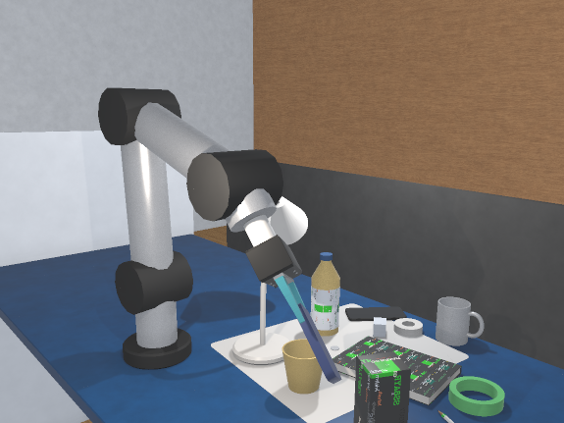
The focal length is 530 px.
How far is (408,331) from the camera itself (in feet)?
4.070

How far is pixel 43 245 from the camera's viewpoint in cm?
186.8

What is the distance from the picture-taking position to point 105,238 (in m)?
2.003

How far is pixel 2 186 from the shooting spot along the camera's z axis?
176.0cm

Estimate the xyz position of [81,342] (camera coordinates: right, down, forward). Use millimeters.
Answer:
(-457, 299, 1234)

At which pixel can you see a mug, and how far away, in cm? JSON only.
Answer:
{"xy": [455, 321], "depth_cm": 118.2}

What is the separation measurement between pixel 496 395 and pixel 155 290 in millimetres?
692

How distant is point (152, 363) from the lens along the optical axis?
1.096 m

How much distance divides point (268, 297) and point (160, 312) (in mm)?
449

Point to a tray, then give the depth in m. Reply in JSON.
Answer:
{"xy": [319, 346], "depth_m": 0.781}

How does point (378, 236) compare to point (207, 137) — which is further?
point (378, 236)

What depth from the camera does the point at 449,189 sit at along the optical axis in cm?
145.9

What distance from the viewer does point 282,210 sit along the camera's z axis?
4.368ft

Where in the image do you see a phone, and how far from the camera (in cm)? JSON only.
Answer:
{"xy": [375, 311], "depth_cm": 137.7}

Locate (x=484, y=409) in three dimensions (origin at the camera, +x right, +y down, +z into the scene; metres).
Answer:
(0.362, 0.356, 0.916)

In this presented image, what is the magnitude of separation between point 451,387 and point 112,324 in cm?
82.3

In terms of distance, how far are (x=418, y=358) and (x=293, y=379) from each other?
28.6cm

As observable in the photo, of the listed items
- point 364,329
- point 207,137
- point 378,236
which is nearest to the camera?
point 207,137

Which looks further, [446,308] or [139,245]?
[446,308]

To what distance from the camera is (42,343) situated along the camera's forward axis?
4.039 feet
